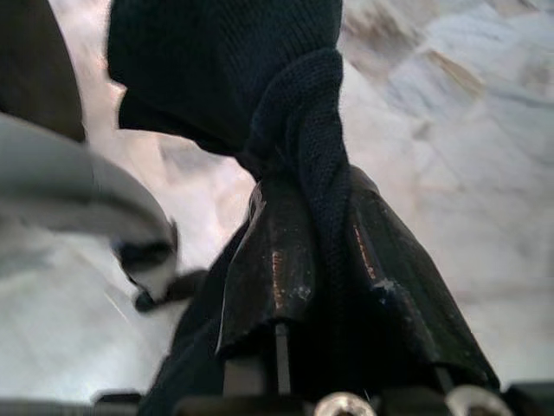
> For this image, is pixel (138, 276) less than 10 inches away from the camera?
no
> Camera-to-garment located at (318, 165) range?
about 2.6 inches
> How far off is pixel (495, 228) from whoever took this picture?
about 39.2 inches
